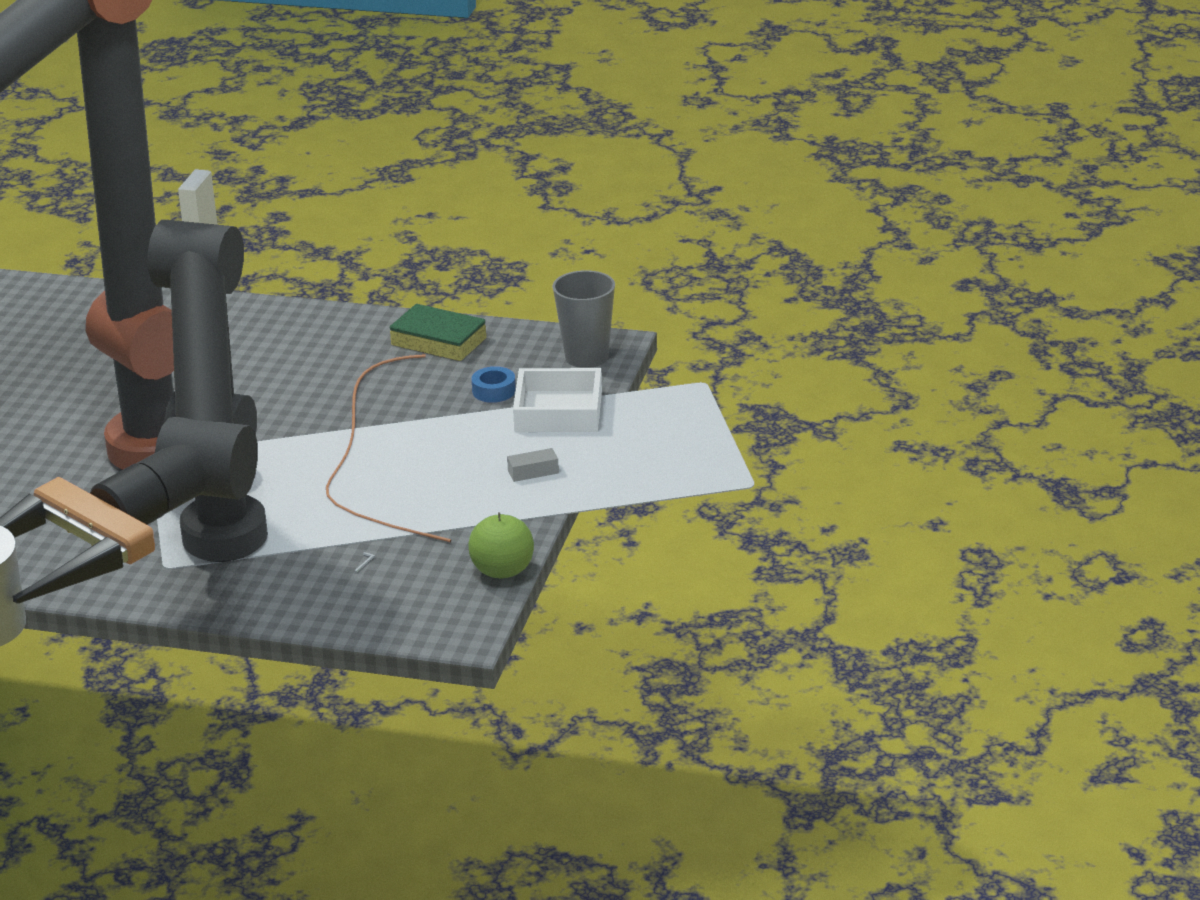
From where this photo was taken, how far away is the cup seen at (585, 316)?
A) 1.6 metres
B) 3.2 metres
C) 0.8 metres
B)
camera to the sponge seen at (438, 332) distance pls
A) 2.1 metres
B) 5.2 metres
C) 1.3 metres
D) 3.3 metres
D)
How far does pixel (146, 177) lie from the point of view of this shot?
A) 4.2 metres
B) 6.0 metres
C) 2.9 metres
C)
